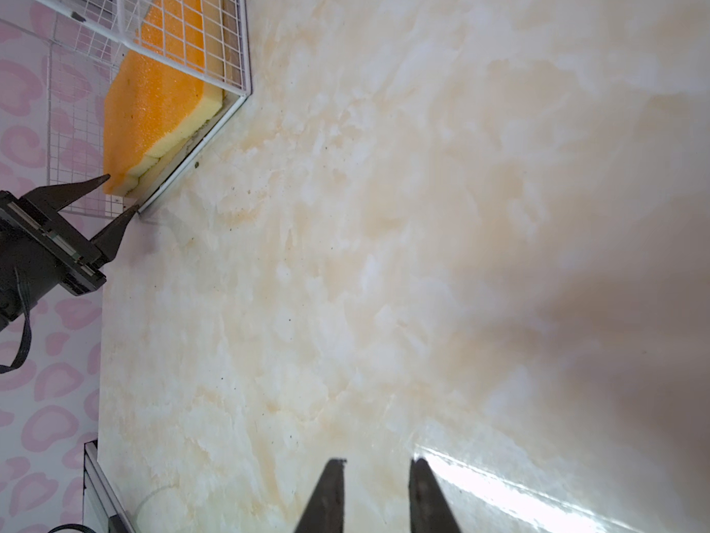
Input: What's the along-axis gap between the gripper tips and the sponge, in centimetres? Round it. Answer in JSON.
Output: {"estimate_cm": 27}
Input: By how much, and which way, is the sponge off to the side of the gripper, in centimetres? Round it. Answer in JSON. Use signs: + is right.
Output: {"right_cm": -18}
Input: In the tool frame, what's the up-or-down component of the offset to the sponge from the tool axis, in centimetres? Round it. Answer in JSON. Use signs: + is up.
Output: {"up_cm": 8}
